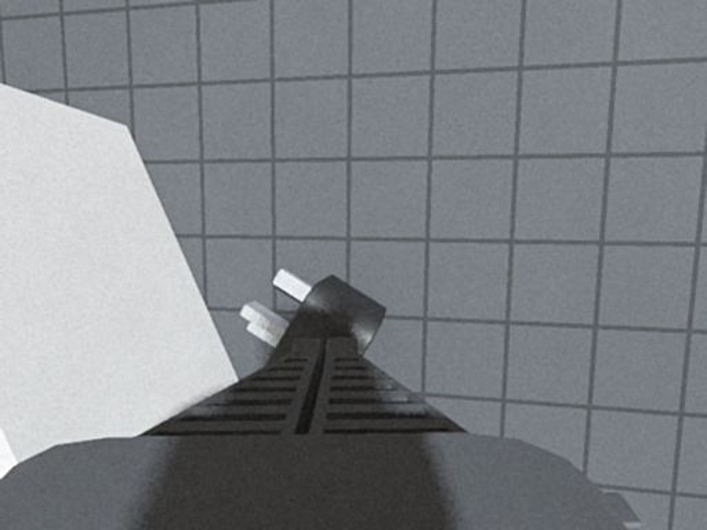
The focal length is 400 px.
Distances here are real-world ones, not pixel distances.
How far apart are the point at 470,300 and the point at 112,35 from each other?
0.603 ft

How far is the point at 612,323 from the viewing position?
0.486ft

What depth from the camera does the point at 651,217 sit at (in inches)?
5.62

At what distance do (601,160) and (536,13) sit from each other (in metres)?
0.06

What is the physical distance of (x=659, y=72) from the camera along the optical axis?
0.14 m

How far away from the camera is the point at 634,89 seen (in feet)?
0.46

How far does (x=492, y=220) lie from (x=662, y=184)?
0.191 feet

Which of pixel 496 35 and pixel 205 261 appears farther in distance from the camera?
pixel 205 261

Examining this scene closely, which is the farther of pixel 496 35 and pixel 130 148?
pixel 130 148

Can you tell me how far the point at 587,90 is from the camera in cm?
14.2

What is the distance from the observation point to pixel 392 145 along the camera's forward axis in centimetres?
15.4

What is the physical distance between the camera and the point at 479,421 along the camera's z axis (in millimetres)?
160

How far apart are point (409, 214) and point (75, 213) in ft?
0.37

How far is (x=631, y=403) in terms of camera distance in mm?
150

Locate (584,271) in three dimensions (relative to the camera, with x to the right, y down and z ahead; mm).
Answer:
(85, 2, 148)

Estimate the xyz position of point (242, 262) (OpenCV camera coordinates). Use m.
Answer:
(-0.047, -0.001, 0.169)

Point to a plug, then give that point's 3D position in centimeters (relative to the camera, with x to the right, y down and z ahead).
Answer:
(316, 315), at (-1.2, 1.6, 12.8)
